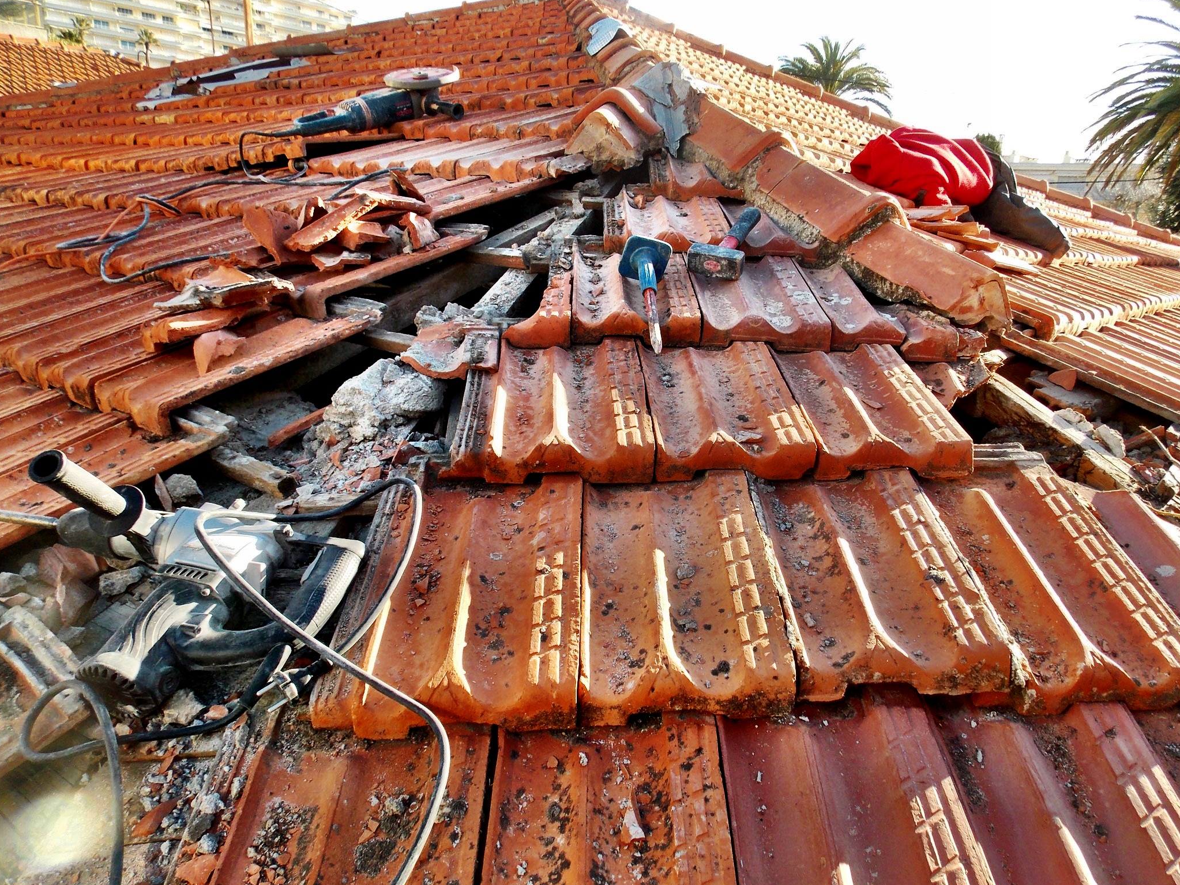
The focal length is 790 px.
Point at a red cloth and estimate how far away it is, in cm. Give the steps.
Pixel: (925, 168)
Edges: (855, 157), (990, 177)
Span in pixels = √((990 − 855)² + (177 − 157)²) = 136 px
Actual span ≈ 42.0 cm
Depth = focal length × actual span ÷ span in pixels = 790 × 42.0 ÷ 136 = 244.0 cm
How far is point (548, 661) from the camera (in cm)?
92.2
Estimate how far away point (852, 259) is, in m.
1.650
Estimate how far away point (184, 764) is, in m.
0.932
